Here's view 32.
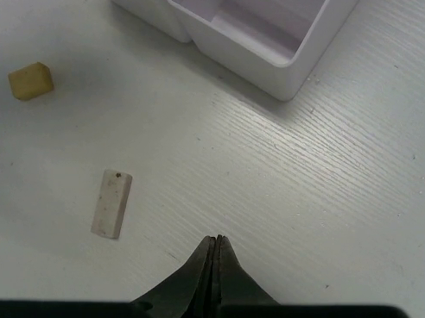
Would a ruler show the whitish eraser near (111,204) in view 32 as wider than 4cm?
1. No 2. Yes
1

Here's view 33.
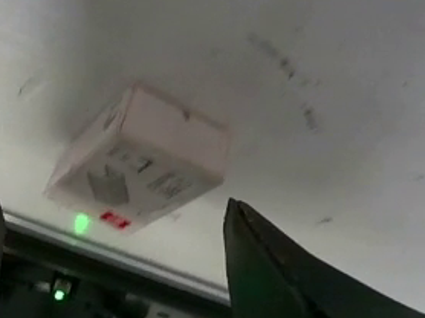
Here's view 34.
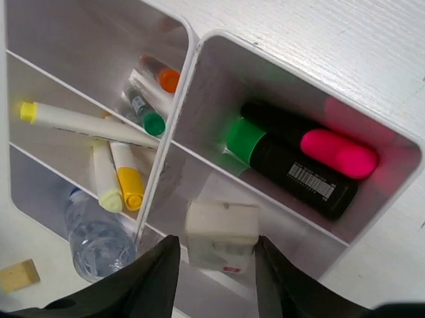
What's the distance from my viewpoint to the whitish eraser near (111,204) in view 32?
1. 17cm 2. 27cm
2

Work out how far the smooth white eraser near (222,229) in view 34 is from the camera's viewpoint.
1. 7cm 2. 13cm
2

